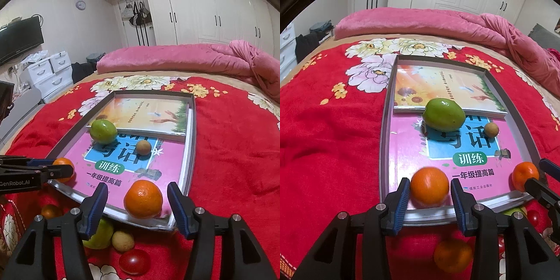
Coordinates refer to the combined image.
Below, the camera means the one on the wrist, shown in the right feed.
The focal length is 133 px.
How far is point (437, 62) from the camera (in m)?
0.254
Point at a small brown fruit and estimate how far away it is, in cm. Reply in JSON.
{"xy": [491, 129], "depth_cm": 18.0}
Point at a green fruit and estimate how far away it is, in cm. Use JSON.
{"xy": [444, 114], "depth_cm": 15.2}
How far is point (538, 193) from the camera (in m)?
0.103
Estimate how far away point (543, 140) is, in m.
0.227
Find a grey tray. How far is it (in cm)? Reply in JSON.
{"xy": [382, 138], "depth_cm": 13.0}
